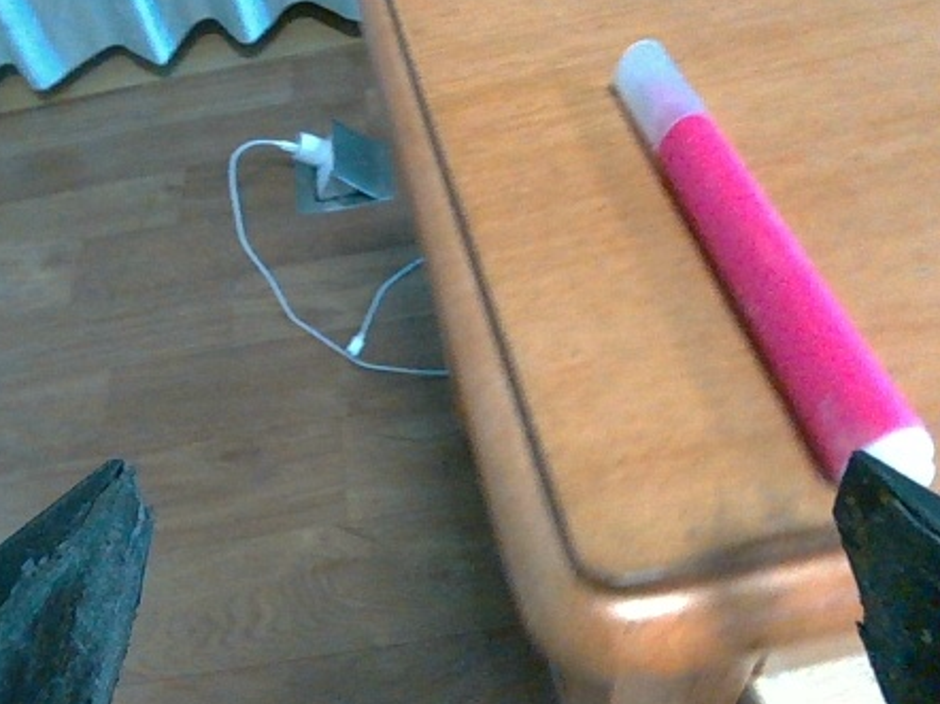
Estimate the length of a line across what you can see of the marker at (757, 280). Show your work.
Physical size ≈ 1.8 cm
Edge pixels: (730, 299), (803, 249)
Apparent size = √((803 − 730)² + (299 − 249)²) = 88 px
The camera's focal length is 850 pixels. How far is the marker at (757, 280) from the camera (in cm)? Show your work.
Depth = focal length × physical size / apparent size = 850 × 1.8 / 88 = 17.4 cm
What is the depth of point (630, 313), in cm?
18.8
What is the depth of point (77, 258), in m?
1.039
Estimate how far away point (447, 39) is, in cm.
27.9
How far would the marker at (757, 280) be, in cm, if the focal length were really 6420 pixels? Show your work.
Depth = focal length × physical size / apparent size = 6420 × 1.8 / 88 = 131.3 cm
